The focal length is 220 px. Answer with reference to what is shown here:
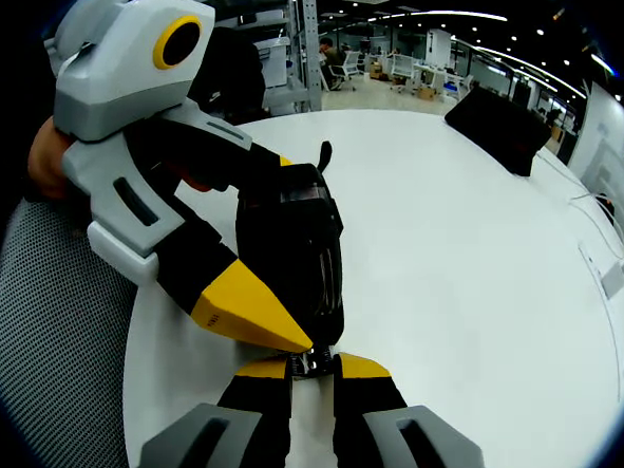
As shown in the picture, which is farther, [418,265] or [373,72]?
[373,72]

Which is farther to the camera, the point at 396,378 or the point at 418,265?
the point at 418,265

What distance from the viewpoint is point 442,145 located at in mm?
323

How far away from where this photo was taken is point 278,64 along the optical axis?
0.804 metres

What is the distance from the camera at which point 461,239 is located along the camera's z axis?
0.181 m

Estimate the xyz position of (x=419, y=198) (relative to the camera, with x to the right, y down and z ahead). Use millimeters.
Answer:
(117, -40, 223)

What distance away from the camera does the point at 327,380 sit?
115mm

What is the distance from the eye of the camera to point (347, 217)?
206 millimetres

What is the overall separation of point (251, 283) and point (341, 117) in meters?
0.418

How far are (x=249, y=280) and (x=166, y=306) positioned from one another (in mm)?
129

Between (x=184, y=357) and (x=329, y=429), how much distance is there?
0.360 ft

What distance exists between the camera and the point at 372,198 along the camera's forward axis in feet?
0.731

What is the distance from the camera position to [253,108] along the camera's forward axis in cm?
79.4

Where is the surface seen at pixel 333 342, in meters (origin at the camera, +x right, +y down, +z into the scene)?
(0.012, 0.061, 0.114)

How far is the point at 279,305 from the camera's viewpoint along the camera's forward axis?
8.4 centimetres

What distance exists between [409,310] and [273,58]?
1085 millimetres

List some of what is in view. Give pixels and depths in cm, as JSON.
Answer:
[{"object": "blade", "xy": [312, 363], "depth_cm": 10.8}, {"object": "case", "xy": [291, 245], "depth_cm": 9.1}]

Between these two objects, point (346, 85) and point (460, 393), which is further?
point (346, 85)
